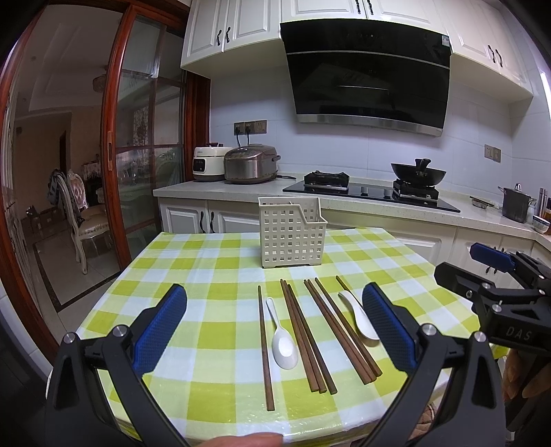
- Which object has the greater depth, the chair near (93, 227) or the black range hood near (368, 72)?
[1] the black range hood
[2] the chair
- 2
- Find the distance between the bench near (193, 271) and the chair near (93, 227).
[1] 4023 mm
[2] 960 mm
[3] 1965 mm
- 3
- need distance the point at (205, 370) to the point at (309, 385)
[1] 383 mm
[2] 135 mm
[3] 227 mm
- 2
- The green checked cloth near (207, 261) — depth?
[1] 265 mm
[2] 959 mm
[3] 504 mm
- 3
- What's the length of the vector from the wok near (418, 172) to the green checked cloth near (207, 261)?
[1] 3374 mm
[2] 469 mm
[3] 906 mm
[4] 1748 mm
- 3
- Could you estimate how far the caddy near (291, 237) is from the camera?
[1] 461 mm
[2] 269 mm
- 1
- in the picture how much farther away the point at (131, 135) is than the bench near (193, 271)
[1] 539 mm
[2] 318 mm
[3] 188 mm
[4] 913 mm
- 1
